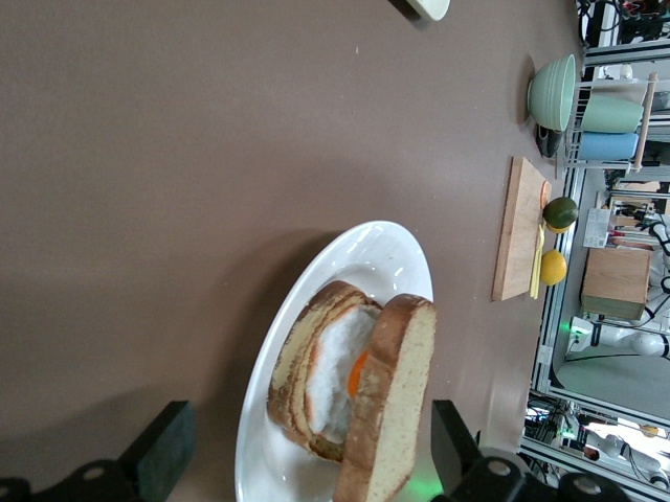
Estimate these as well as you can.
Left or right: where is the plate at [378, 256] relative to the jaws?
right

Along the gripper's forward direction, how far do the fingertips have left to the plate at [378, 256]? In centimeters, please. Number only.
13.1

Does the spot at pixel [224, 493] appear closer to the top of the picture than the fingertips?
no

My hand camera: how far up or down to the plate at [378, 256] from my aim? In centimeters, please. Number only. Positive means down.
-5.0

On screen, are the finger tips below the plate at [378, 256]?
yes

